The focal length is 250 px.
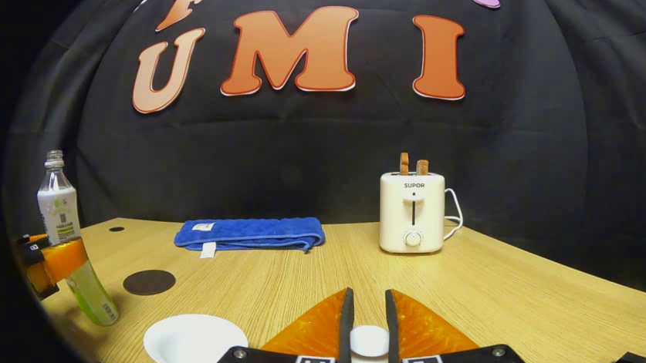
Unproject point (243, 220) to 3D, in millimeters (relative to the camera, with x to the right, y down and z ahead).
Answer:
(-223, 121, 650)

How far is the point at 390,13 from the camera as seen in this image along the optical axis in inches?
23.21

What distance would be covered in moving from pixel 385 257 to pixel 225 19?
0.964 metres

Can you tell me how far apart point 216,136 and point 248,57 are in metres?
0.284

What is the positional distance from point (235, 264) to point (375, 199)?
419 mm

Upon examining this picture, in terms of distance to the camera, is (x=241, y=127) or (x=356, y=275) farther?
(x=241, y=127)

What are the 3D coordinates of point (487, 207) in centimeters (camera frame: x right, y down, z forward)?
(51.3, 9.5, 64.8)

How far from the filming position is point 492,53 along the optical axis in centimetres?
58.2

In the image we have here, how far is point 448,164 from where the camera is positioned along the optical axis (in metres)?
0.652

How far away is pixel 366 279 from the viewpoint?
354mm

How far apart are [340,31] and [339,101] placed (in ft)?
0.846

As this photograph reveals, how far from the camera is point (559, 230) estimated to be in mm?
475

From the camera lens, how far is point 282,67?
0.634m

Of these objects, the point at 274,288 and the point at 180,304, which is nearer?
the point at 180,304

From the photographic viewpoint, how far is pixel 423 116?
0.635 meters

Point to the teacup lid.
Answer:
(369, 348)

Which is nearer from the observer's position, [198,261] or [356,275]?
[356,275]

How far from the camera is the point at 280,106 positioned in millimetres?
652
